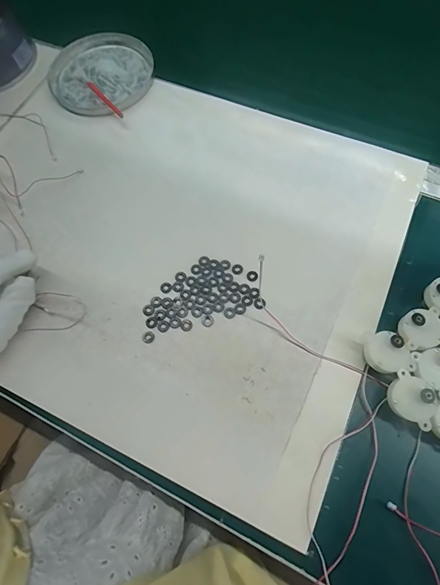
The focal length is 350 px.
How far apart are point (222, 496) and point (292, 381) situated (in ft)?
0.33

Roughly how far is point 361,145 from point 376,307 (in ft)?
0.65

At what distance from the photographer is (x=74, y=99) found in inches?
16.70

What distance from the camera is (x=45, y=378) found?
307mm

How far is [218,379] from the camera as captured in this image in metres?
0.30

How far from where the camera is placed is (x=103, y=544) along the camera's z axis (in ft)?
0.93

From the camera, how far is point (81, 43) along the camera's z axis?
440 mm

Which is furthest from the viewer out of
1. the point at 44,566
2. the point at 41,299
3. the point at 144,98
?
the point at 144,98

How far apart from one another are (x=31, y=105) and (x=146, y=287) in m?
0.29

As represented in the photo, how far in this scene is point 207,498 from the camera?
0.876 feet

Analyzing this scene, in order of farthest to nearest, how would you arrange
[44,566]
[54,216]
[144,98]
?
[144,98] → [54,216] → [44,566]

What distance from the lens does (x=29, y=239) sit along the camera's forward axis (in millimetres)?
349

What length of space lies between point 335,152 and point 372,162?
0.136ft

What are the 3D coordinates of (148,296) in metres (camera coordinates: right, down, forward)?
(-0.067, 0.003, 0.326)

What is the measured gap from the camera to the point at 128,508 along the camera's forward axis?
12.72 inches

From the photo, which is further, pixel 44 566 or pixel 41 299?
pixel 41 299

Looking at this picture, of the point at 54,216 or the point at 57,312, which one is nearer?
the point at 57,312

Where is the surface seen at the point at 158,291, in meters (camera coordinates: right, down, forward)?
(-0.057, -0.001, 0.328)

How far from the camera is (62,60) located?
43.7cm

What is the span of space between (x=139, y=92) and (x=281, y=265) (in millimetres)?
283

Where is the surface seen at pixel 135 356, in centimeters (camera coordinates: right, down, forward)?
(-7.4, 5.6, 30.9)

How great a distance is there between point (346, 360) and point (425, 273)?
0.379ft
